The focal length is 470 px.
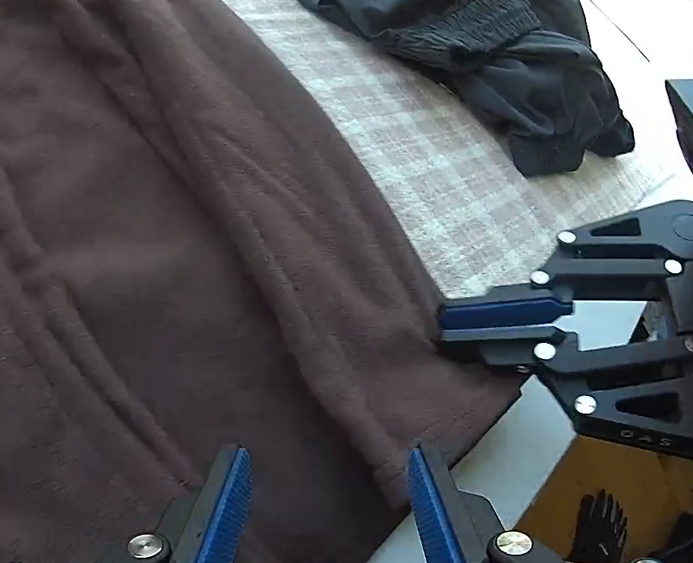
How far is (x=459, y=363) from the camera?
194 millimetres

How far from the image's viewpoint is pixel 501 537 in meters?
0.076

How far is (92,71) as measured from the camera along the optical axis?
0.679 ft

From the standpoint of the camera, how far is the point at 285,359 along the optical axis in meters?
0.180

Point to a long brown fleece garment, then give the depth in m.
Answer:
(71,197), 0.175 m

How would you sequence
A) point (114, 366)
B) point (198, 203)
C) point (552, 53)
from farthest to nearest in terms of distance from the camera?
1. point (552, 53)
2. point (198, 203)
3. point (114, 366)

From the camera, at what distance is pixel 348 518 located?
16.8 centimetres

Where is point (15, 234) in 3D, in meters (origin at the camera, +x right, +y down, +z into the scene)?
(-0.134, -0.023, 0.156)

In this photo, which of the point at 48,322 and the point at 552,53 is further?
the point at 552,53

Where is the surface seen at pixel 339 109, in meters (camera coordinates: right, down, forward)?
(-0.004, -0.112, 0.289)

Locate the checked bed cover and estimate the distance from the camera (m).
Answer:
[414, 143], 0.298 m

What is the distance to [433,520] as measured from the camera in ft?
0.300

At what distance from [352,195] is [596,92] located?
262 mm

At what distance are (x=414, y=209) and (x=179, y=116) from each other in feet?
0.460

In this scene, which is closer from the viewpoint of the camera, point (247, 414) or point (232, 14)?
point (247, 414)

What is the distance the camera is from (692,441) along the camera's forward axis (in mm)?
117

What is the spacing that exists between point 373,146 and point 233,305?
0.150 m

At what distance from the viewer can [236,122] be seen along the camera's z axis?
0.203 m

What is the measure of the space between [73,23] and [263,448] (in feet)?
0.826
